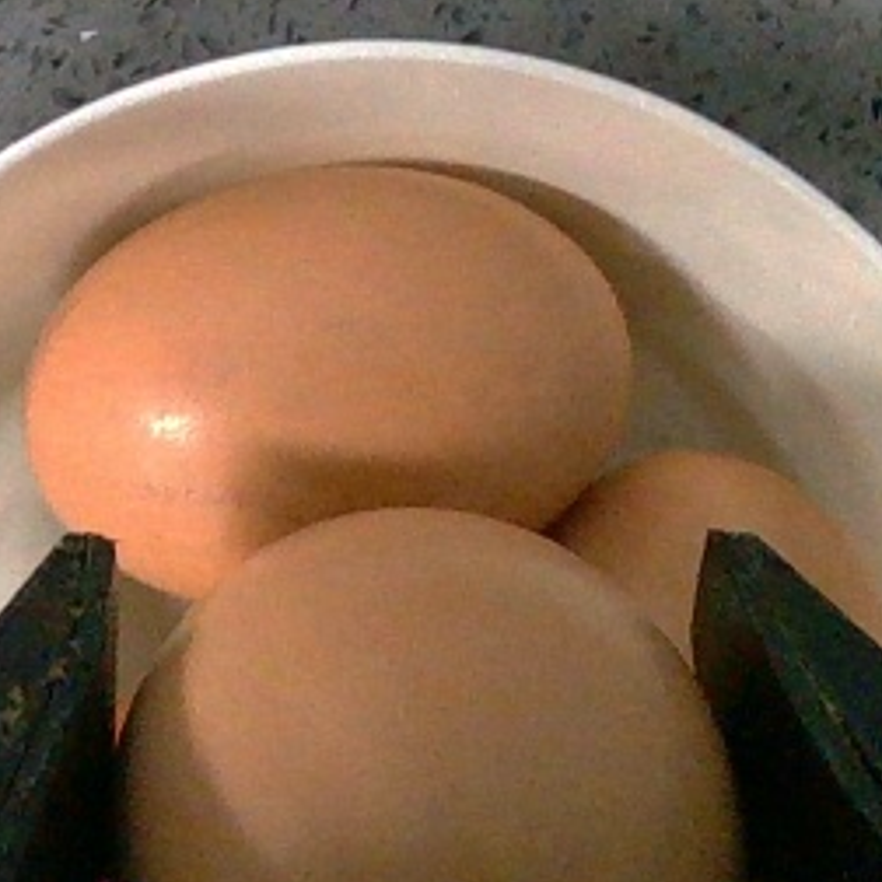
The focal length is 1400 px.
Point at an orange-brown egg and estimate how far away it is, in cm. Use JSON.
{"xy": [316, 344], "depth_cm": 11.9}
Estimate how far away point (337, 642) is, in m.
0.084
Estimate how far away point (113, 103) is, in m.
0.114
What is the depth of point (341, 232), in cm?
12.2
